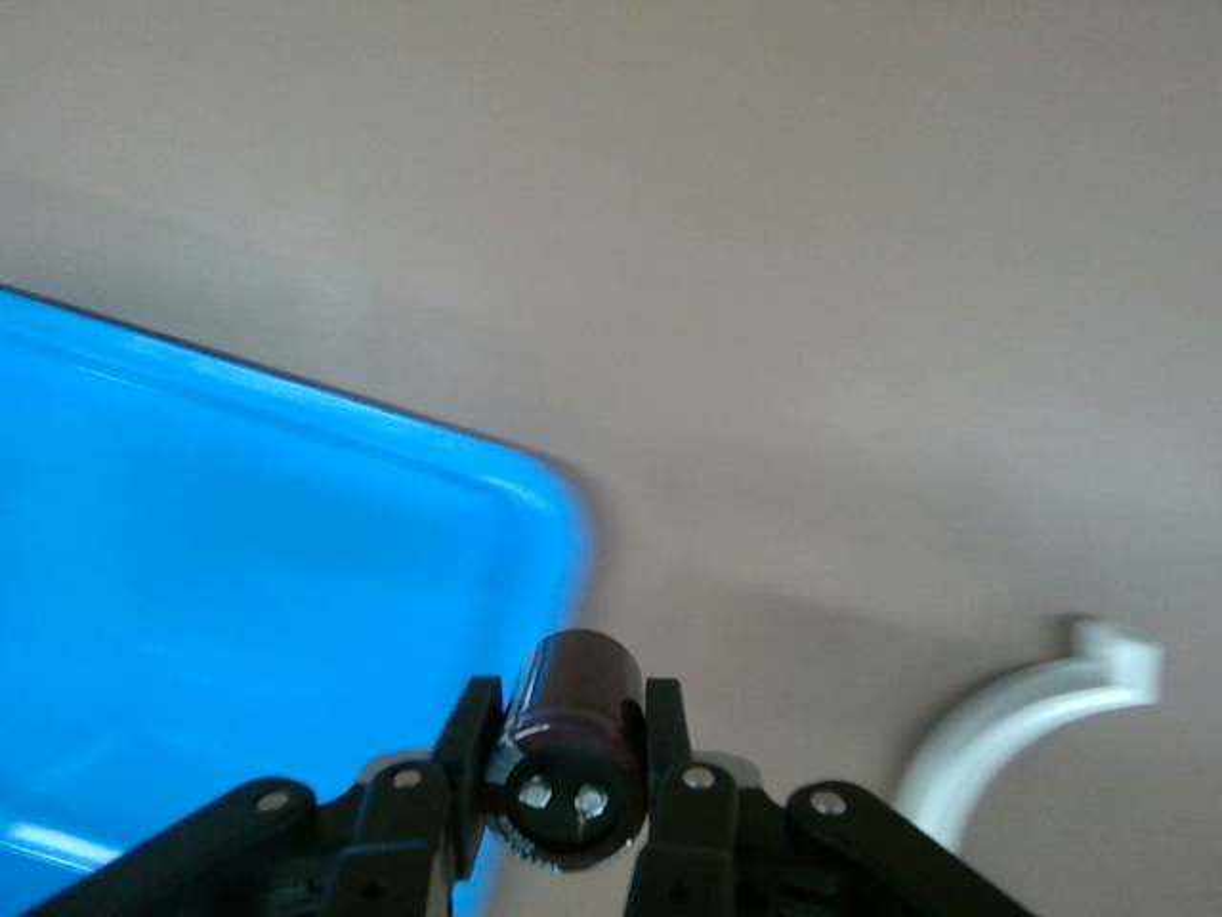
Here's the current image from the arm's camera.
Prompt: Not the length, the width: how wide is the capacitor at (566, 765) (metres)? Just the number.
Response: 0.03

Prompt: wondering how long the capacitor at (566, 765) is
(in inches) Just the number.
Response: 2

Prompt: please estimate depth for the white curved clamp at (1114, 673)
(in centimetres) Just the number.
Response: 28

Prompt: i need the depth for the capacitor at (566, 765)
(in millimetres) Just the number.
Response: 132

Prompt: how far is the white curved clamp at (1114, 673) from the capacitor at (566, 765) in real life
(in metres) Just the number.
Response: 0.25

